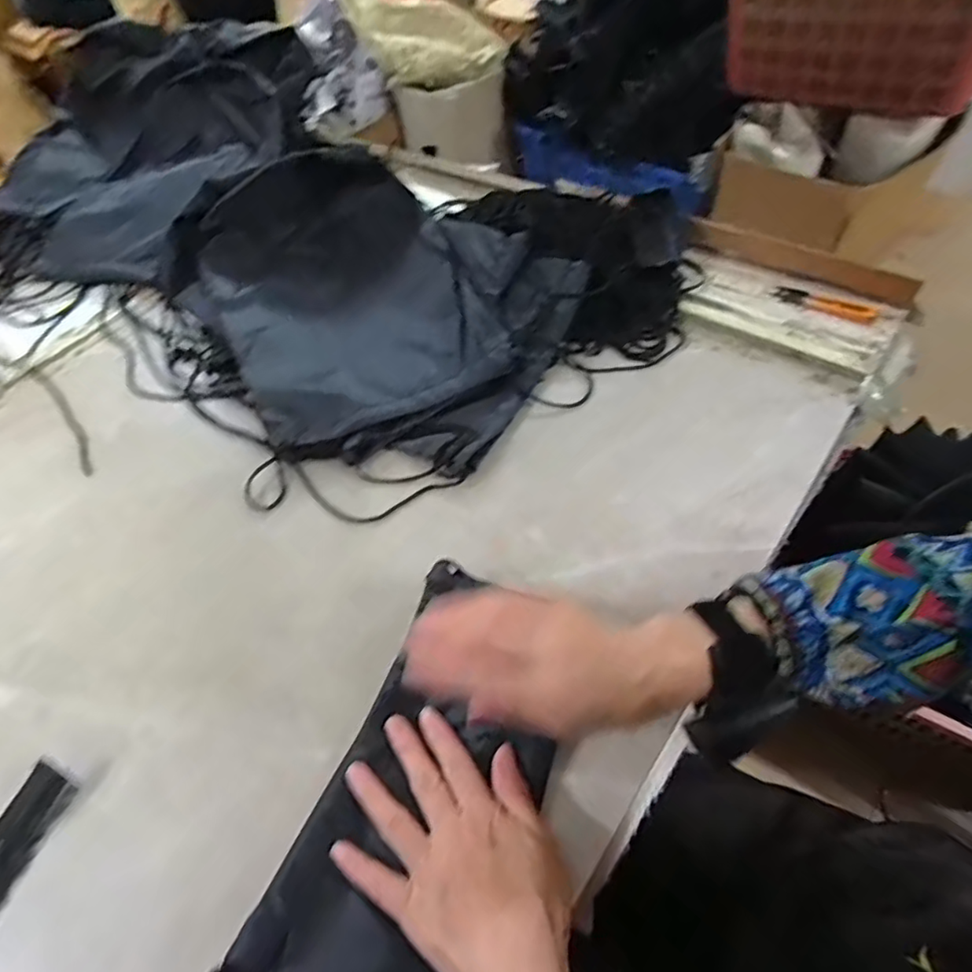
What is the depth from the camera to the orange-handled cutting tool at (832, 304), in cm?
61.9
